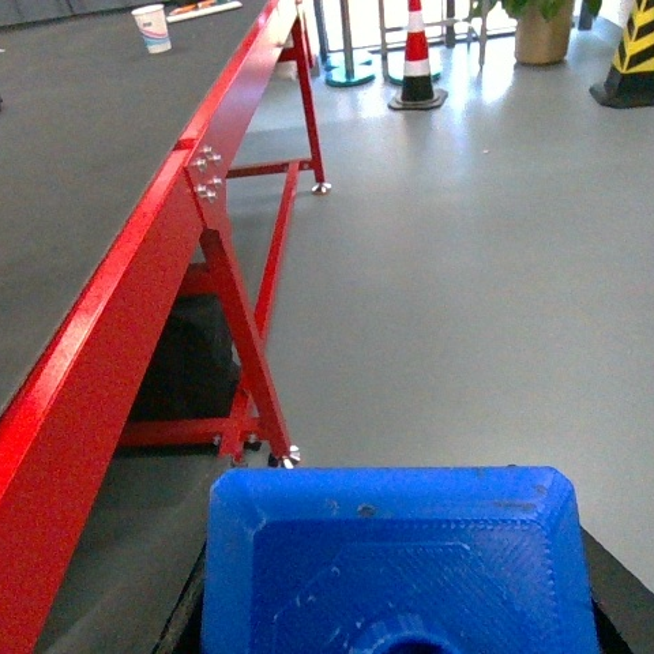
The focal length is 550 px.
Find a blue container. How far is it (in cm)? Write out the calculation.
Pixel: (356, 559)
Opposite edges: (207, 560), (583, 560)
Size in pixels = 583 - 207 = 376 px
Real size: about 4.4 cm
Distance from the camera = focal length * real size / size in pixels = 550 * 4.4 / 376 = 6.4 cm
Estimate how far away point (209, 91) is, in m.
1.00
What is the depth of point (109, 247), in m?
0.59
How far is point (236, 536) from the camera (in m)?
0.06
